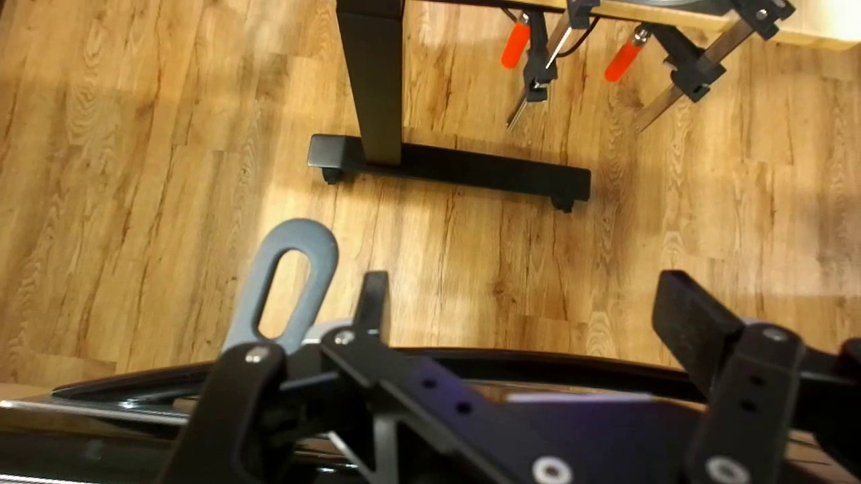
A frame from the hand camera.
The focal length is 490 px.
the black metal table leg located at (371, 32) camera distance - 607 millimeters
